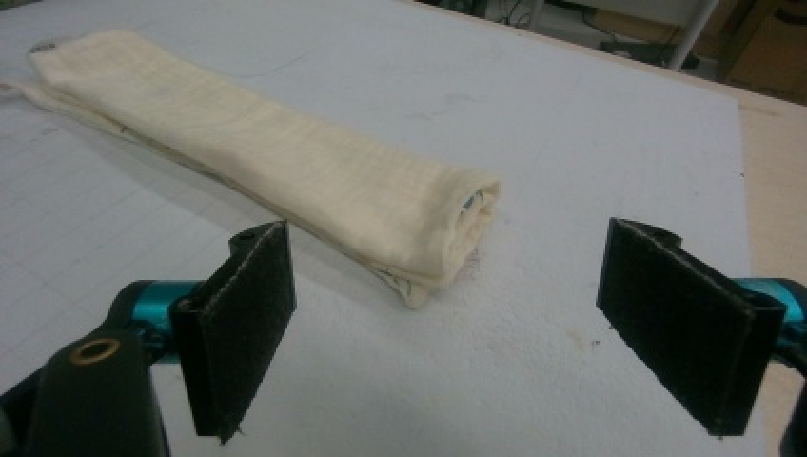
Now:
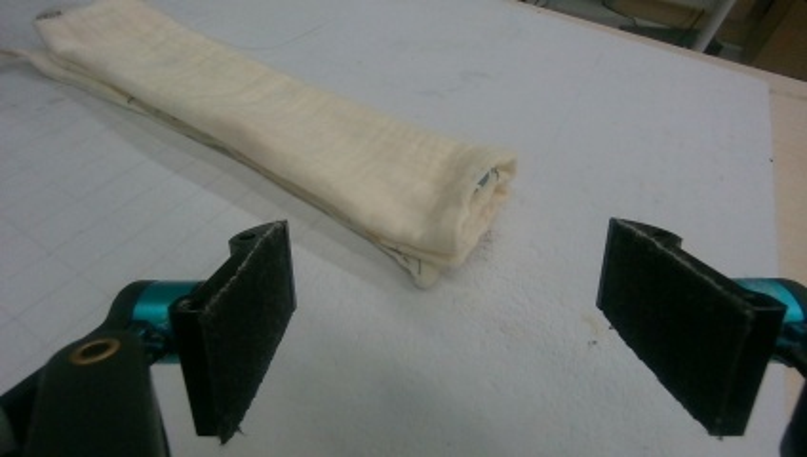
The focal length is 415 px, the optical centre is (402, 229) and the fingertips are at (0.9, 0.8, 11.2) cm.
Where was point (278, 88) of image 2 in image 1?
[269, 116]
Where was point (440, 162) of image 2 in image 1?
[427, 186]
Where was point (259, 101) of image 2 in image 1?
[251, 129]
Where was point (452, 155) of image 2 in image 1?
[438, 178]
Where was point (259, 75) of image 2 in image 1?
[250, 103]
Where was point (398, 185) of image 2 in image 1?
[387, 209]
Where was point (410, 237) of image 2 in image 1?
[399, 259]
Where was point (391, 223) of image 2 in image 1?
[381, 246]
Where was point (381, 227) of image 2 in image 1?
[371, 250]
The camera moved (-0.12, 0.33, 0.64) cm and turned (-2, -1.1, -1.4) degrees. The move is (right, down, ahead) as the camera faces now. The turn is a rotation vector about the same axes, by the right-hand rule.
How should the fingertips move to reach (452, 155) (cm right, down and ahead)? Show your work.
Match in image 1: (438, 178)
Lens distortion: small
Without the rotation = (438, 178) rotated by (2, 1.1, 1.4) degrees = (448, 164)
Disparity in y = 164 - 155 = 9 px, too small to triangulate
Depth ≈ 19.8 cm
Right of the camera = (x - centre x) × depth / focal length = (452 - 402) × 19.8 / 415 = 2.4 cm
Down from the camera = (y - centre y) × depth / focal length = (155 - 229) × 19.8 / 415 = -3.5 cm
Offset = (right, down, depth) - fingertips = (2.4, -3.5, 19.8) - (0.9, 0.8, 11.2) = (1.5, -4.3, 8.6) cm
Between the fingers? no
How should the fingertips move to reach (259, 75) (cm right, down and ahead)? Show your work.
Match in image 1: (250, 103)
Lens distortion: small
Without the rotation = (250, 103) rotated by (2, 1.1, 1.4) degrees = (261, 84)
Disparity in y = 84 - 75 = 9 px, too small to triangulate
Depth ≈ 24.4 cm
Right of the camera = (x - centre x) × depth / focal length = (259 - 402) × 24.4 / 415 = -8.4 cm
Down from the camera = (y - centre y) × depth / focal length = (75 - 229) × 24.4 / 415 = -9.1 cm
Offset = (right, down, depth) - fingertips = (-8.4, -9.1, 24.4) - (0.9, 0.8, 11.2) = (-9.3, -9.9, 13.2) cm
Between the fingers? no
